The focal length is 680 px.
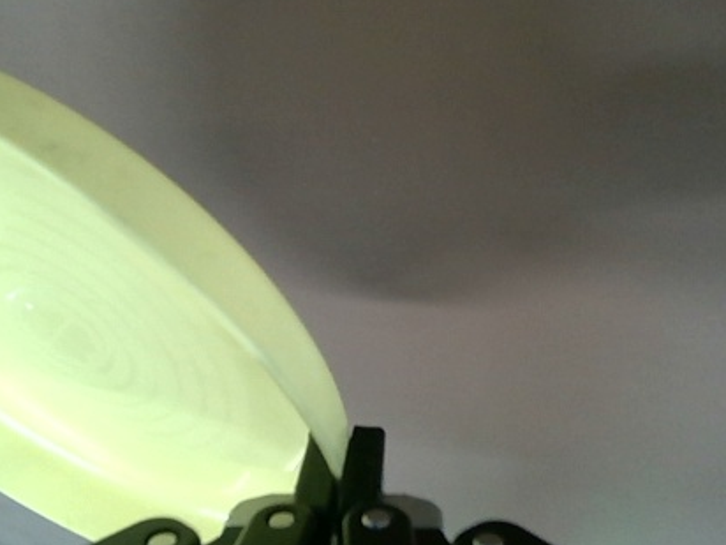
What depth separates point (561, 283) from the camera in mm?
304

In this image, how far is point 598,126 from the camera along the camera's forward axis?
0.25 metres

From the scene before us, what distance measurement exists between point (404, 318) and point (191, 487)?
0.16 meters

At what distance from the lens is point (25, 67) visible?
0.34 metres

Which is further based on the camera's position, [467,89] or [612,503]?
[612,503]

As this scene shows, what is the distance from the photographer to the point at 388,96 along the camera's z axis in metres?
0.27

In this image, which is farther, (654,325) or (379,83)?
(654,325)

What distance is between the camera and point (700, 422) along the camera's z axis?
0.33 meters

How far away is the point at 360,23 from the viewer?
0.835ft

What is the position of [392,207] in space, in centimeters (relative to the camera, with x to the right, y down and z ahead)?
(1.3, -3.0, 30.9)

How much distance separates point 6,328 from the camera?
0.20 metres

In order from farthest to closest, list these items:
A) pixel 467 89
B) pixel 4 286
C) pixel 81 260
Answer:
pixel 467 89, pixel 4 286, pixel 81 260

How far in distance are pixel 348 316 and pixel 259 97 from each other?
0.433ft

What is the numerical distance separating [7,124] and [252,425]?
0.341ft

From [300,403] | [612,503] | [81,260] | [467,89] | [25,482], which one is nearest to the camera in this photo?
[300,403]

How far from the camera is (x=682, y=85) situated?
0.23 m

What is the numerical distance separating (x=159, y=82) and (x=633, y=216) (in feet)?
0.71

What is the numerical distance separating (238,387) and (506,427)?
249mm

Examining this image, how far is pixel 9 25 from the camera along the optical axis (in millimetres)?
321

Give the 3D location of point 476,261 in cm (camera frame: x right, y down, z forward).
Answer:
(5.3, -0.5, 31.3)

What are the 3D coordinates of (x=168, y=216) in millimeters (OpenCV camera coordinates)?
(-33, -10, 116)

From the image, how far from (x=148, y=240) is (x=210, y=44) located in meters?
0.20

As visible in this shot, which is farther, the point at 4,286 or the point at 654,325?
the point at 654,325
